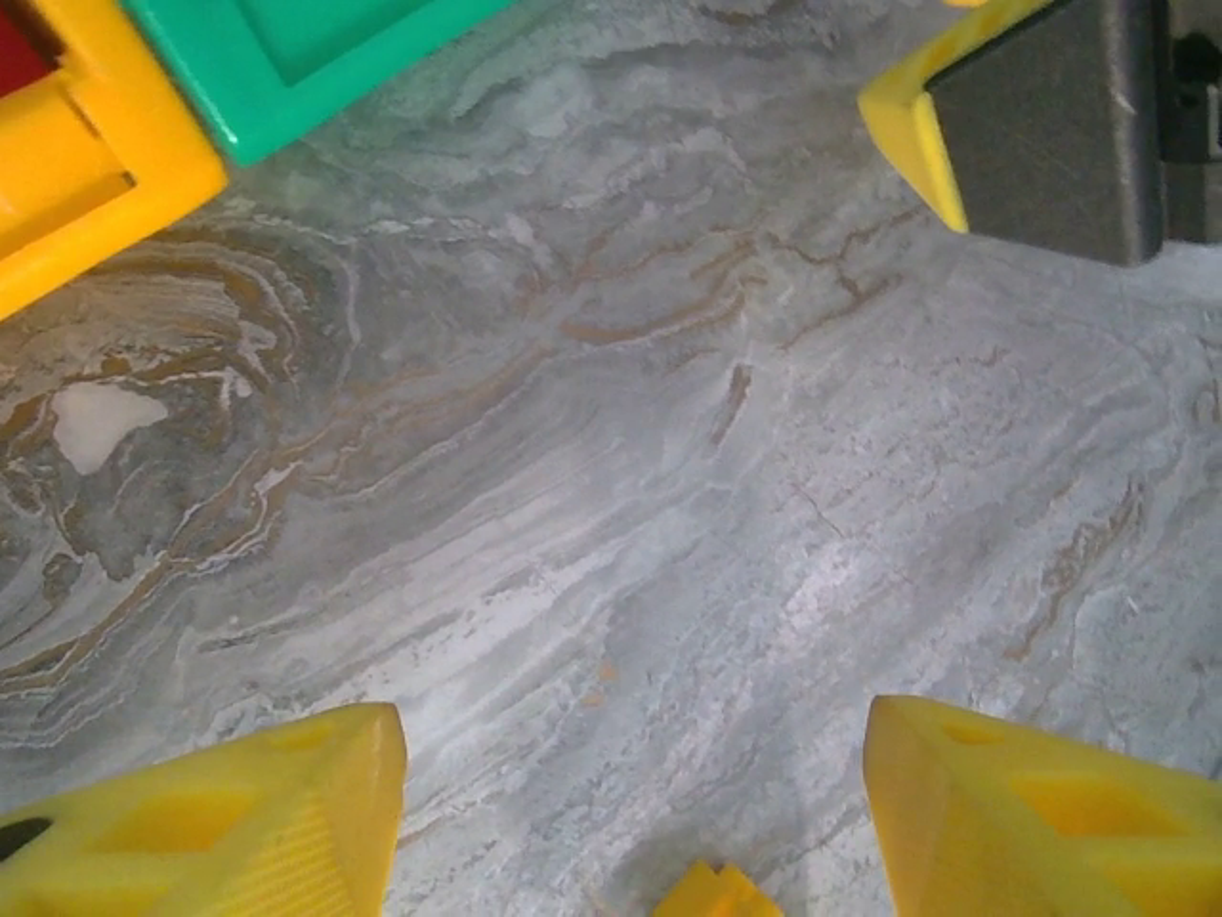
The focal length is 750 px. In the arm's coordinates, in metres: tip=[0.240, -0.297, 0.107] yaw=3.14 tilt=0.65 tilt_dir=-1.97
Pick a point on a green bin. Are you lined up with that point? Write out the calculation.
Green bin: at (287, 58)
Where the gripper would land if lowered straight down: (524, 658)
Offset right in the picture ~ -0.053 m
Offset up in the picture ~ 0.118 m
Picture right, in the arm's axes = (cos(yaw), sin(yaw)) = (cos(3.14), sin(3.14)) = (-1.000, 0.002)
Picture up, in the arm's axes = (-sin(yaw), cos(yaw)) = (-0.002, -1.000)
Move = offset right * picture right + offset up * picture up = -0.053 * (-1.000, 0.002) + 0.118 * (-0.002, -1.000) = (0.053, -0.118) m
Goal = tip + move = (0.240, -0.297) + (0.053, -0.118) = (0.293, -0.415) m
Length of the move = sqrt(0.053**2 + (-0.118)**2) = 0.129 m
Lined up (within 0.02 m)? 0.129 >= 0.02, so no
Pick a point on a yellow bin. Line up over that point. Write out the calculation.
Yellow bin: at (77, 163)
Where the gripper would land if lowered straight down: (524, 658)
Offset right in the picture ~ -0.086 m
Offset up in the picture ~ 0.092 m
Picture right, in the arm's axes = (cos(yaw), sin(yaw)) = (cos(3.14), sin(3.14)) = (-1.000, 0.002)
Picture up, in the arm's axes = (-sin(yaw), cos(yaw)) = (-0.002, -1.000)
Move = offset right * picture right + offset up * picture up = -0.086 * (-1.000, 0.002) + 0.092 * (-0.002, -1.000) = (0.086, -0.092) m
Goal = tip + move = (0.240, -0.297) + (0.086, -0.092) = (0.326, -0.389) m
Length of the move = sqrt(0.086**2 + (-0.092)**2) = 0.126 m
Lined up already (within 0.02 m)? 0.126 >= 0.02, so no
